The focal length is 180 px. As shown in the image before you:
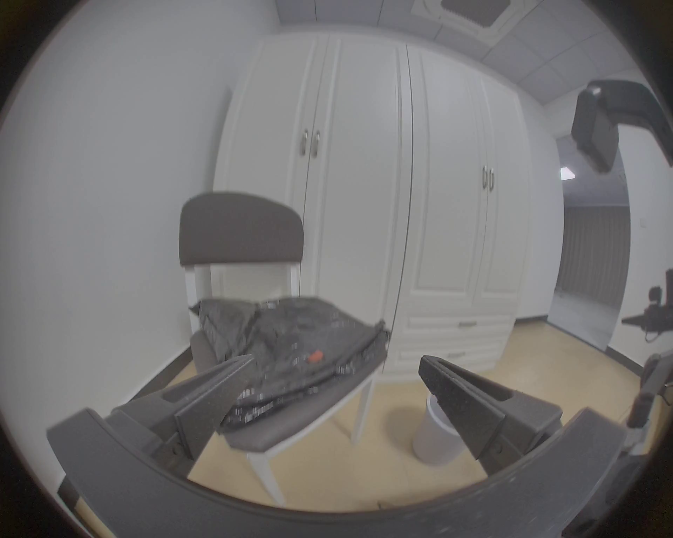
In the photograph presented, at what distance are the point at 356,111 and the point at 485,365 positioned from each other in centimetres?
148.0

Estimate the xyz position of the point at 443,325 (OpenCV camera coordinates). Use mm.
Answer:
(498, 257, 749)

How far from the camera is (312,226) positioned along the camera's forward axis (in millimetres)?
658

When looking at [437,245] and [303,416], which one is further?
[437,245]

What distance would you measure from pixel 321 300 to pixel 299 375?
34.1cm

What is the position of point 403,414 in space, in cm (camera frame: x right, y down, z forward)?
(28.4, 60.9, 61.3)

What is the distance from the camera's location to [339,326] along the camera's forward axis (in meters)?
0.424

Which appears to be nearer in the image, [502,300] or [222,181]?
[222,181]

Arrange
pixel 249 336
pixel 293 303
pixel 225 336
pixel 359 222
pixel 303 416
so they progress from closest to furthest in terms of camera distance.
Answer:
pixel 303 416 < pixel 225 336 < pixel 249 336 < pixel 293 303 < pixel 359 222

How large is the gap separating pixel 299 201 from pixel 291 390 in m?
0.601

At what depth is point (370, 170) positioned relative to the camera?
0.623m

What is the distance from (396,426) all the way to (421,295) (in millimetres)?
549

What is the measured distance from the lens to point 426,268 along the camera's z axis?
697mm

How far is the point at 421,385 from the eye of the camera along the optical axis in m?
0.779

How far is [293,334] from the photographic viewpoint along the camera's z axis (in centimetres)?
37.2

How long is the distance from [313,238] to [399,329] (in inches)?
20.70

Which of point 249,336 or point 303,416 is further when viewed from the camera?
point 249,336

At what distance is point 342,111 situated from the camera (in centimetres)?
57.7

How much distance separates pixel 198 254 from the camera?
0.380 meters

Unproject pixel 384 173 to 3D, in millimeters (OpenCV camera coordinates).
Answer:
(183, -366, 626)

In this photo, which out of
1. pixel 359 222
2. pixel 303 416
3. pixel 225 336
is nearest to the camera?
pixel 303 416

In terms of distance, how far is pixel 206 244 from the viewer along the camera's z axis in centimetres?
39.2

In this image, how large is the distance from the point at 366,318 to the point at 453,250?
46.9cm
